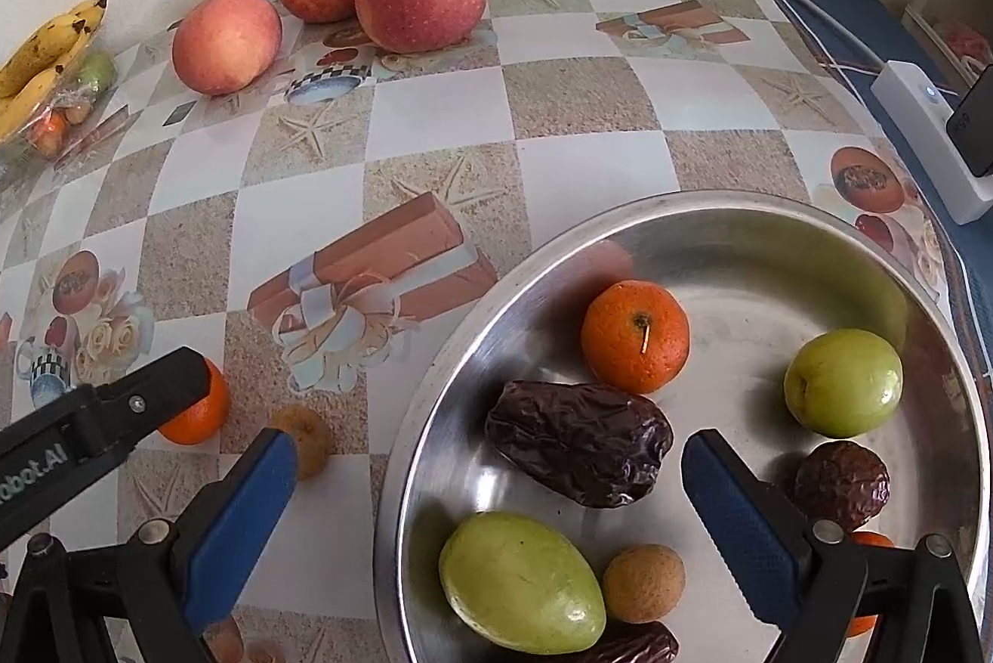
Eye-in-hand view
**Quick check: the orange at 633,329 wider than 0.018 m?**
yes

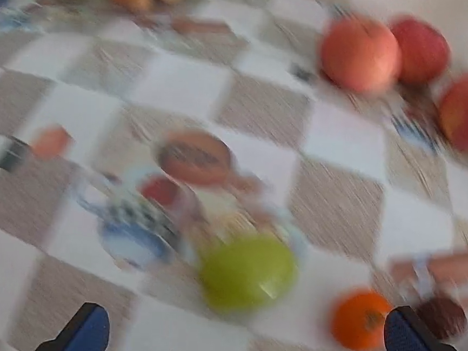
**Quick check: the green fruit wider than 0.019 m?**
yes

